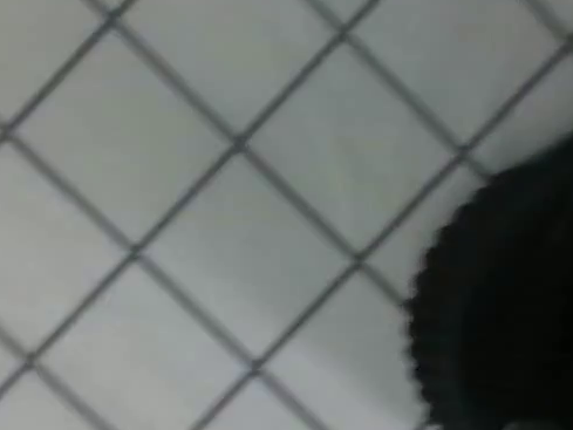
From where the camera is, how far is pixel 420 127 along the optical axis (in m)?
0.296

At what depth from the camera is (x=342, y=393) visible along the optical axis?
0.988ft

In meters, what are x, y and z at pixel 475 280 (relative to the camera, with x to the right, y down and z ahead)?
(0.045, 0.016, 0.250)

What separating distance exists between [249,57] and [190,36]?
17 mm

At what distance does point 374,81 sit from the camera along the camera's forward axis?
297 millimetres

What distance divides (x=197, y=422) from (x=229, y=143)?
80mm

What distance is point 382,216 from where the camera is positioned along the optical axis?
0.297 meters

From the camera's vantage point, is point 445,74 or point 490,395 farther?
point 445,74

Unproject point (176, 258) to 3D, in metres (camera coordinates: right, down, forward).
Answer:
(-0.031, 0.012, 0.299)

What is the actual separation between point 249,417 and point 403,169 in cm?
8.3

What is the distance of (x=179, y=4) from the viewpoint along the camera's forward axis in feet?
0.978

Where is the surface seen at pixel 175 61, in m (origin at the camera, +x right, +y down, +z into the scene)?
(-0.031, -0.042, 0.298)

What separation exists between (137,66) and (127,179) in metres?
0.031

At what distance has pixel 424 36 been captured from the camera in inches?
11.67

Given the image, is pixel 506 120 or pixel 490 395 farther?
pixel 506 120

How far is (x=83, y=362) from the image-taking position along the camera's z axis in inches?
11.87

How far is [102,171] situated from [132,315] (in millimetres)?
41

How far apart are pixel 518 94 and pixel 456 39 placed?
0.076 ft

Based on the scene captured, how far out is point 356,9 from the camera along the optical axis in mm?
300

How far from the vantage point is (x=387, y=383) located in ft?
0.986
